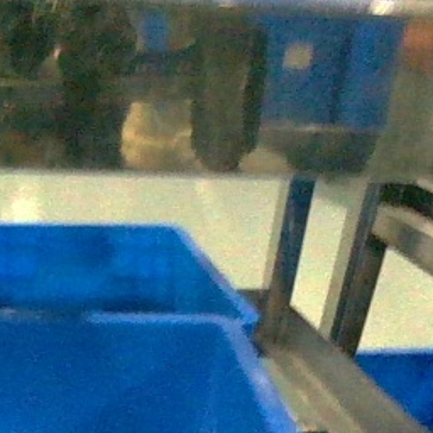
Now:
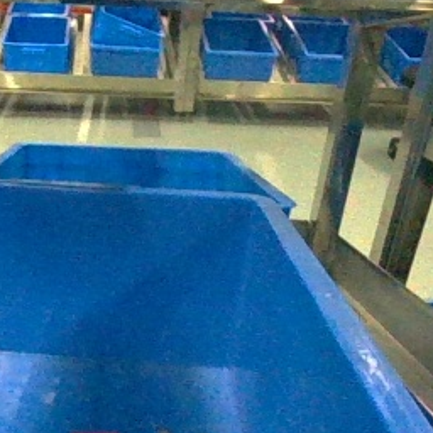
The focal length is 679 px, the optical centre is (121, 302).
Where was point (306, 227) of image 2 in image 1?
[258, 297]
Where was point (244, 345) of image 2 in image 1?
out of view
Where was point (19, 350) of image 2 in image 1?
out of view
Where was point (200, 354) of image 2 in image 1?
out of view
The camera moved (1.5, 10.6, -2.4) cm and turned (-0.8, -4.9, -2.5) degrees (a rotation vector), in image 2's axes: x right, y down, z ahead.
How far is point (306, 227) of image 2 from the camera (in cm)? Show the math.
Same point in image 1: (258, 297)
Lens distortion: small
Without the rotation = (258, 297) rotated by (0.8, 4.9, 2.5) degrees = (320, 295)
Disparity in y = 295 - 227 = 68 px
Pixels from centre = 295 - 302 = -7 px
Depth = (focal length · move down - pixels from centre · move ahead) / disparity = (679 · 10.6 - (-7) · (-2.4)) / 68 = (7197.4 - 16.8) / 68 = 7180.6 / 68 = 105.6 cm
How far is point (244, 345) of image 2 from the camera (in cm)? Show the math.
Same point in image 1: out of view, so can't triangulate
Estimated depth ≈ 59.1 cm
